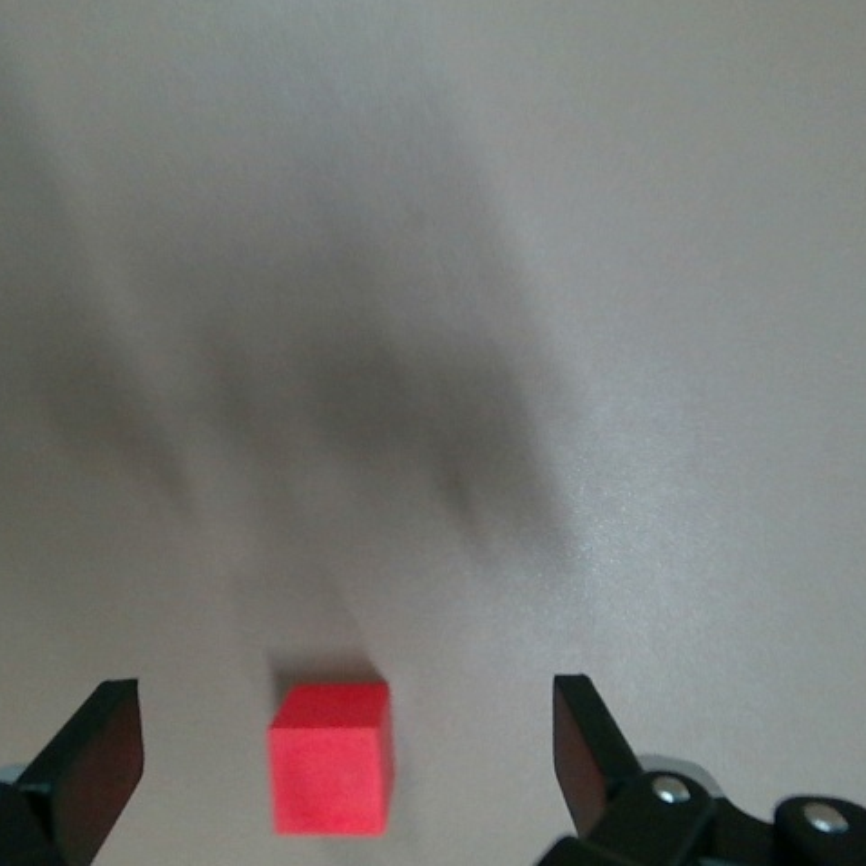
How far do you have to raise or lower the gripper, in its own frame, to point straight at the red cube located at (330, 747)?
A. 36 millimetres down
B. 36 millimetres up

A

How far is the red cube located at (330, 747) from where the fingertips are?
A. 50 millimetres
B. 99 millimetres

A

